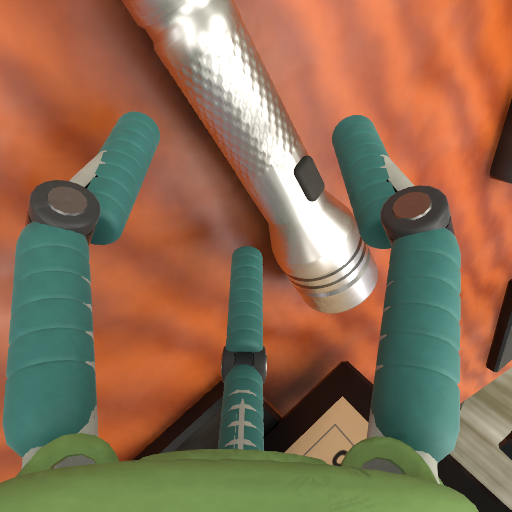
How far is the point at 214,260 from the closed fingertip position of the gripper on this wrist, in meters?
0.06

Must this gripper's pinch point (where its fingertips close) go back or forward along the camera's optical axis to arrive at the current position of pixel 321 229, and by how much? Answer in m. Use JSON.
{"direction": "forward", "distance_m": 0.028}

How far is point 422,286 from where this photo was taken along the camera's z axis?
6.8 centimetres

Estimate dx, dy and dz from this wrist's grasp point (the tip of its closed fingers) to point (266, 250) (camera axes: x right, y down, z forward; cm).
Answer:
(0.9, 1.8, 6.7)

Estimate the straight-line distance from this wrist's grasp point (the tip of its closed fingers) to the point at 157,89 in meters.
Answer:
0.05

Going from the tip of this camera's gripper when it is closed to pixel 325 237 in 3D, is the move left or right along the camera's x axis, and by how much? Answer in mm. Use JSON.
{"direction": "right", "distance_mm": 34}

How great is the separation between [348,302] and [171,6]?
0.461 feet

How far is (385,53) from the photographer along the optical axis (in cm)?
18.1

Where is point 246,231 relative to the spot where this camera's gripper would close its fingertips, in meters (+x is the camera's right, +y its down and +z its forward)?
(-0.001, 0.008, 0.055)

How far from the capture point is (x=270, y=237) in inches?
6.91

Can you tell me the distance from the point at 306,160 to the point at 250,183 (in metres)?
0.02

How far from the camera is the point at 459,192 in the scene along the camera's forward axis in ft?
0.88

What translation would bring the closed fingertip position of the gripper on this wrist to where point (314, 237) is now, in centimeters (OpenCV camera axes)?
(2.9, 1.3, 2.9)

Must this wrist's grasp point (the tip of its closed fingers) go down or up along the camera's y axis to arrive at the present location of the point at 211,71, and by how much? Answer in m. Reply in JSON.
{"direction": "up", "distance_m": 0.037}

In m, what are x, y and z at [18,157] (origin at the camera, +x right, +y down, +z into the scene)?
(-0.080, -0.033, 0.122)

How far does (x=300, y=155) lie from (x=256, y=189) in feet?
0.07

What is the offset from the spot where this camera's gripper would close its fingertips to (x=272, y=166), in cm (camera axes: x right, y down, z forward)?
(1.0, -1.3, 0.8)

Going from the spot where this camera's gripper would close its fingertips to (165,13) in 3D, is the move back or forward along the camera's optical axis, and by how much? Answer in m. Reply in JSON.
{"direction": "back", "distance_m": 0.025}

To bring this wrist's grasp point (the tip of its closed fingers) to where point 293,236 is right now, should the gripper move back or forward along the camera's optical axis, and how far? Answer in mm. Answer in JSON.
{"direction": "forward", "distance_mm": 30}

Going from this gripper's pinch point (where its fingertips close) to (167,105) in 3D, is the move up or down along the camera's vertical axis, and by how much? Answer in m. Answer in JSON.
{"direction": "up", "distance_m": 0.037}
